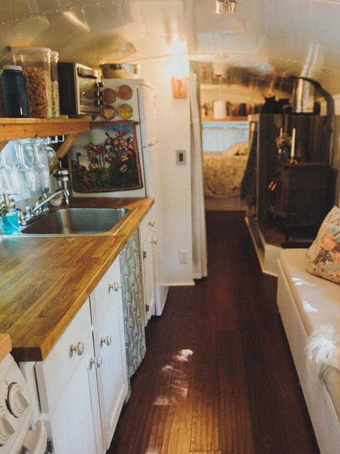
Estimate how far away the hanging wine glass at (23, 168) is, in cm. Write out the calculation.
Edges: (18, 141), (23, 192)
Real size: about 28.7 cm
Size in the image = sqrt((23 - 18)^2 + (192 - 141)^2) = 51 px
Focal length: about 410 px
Depth = focal length * real size / size in the image = 410 * 28.7 / 51 = 230.7 cm
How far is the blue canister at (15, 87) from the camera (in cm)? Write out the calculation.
Edges: (12, 65), (17, 117)
Real size: about 24.2 cm
Size in the image = sqrt((17 - 12)^2 + (117 - 65)^2) = 52 px
Depth = focal length * real size / size in the image = 410 * 24.2 / 52 = 190.8 cm
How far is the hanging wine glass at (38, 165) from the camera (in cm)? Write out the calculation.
Edges: (34, 138), (41, 190)
Real size: about 30.5 cm
Size in the image = sqrt((41 - 34)^2 + (190 - 138)^2) = 52 px
Depth = focal length * real size / size in the image = 410 * 30.5 / 52 = 240.5 cm
